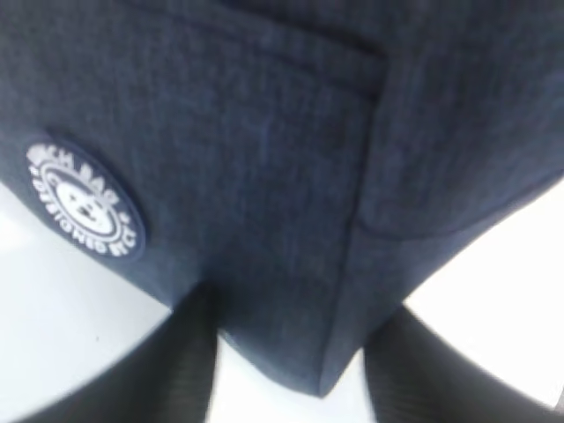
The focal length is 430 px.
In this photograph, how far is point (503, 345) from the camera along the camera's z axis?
8.20 inches

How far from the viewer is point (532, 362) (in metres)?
0.21

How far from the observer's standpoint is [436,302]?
209 mm

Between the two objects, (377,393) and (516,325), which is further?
(516,325)

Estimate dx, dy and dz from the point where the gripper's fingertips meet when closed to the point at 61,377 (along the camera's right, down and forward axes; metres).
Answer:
(-0.083, 0.034, 0.039)

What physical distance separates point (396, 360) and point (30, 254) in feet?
0.50

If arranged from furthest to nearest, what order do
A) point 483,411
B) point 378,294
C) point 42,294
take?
point 42,294 > point 378,294 > point 483,411

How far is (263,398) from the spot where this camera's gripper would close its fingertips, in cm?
6.6

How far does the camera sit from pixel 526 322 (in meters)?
0.22

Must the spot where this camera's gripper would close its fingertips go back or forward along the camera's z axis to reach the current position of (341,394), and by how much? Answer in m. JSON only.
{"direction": "forward", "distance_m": 0.055}

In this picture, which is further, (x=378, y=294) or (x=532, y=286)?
(x=532, y=286)

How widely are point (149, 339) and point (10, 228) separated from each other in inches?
4.77

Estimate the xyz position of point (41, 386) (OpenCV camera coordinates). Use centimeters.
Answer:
(-8.6, 6.8, 15.7)

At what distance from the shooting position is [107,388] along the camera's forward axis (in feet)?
0.23

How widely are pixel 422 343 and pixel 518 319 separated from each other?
0.532 ft

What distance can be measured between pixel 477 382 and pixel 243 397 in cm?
11.4

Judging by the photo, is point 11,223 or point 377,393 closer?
point 377,393

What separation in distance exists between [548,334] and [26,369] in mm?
233

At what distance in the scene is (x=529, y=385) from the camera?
20.3 cm

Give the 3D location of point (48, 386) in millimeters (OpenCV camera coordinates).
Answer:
(-84, 68, 158)

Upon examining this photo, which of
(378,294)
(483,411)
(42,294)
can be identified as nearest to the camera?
(483,411)

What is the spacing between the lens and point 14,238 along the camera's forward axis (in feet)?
0.57

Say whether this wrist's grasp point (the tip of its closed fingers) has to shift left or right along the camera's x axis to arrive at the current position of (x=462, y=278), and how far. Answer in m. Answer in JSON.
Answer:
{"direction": "right", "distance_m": 0.087}

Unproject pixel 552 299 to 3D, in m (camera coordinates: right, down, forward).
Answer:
(0.141, 0.053, 0.227)

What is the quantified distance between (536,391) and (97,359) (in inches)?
7.63

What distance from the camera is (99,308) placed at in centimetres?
17.2

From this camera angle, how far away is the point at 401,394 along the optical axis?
80mm
